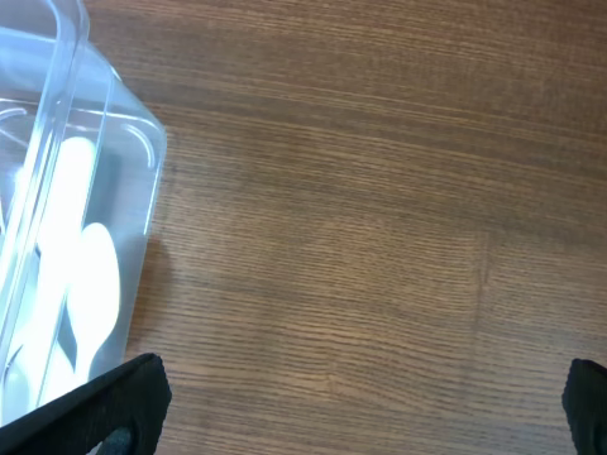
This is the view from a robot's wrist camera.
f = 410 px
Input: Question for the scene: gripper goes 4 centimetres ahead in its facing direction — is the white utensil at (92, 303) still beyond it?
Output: Yep.
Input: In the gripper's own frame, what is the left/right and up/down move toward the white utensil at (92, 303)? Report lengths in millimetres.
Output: 134 millimetres to the left; 46 millimetres down.
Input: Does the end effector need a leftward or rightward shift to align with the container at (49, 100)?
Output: Left.
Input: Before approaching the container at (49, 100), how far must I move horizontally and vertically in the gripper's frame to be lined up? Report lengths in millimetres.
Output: 102 millimetres to the left; 54 millimetres up.
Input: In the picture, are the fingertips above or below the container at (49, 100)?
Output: Below.
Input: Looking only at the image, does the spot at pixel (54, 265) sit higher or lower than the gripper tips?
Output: Higher.
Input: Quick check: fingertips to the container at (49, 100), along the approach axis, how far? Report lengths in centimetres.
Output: 6.3 centimetres.
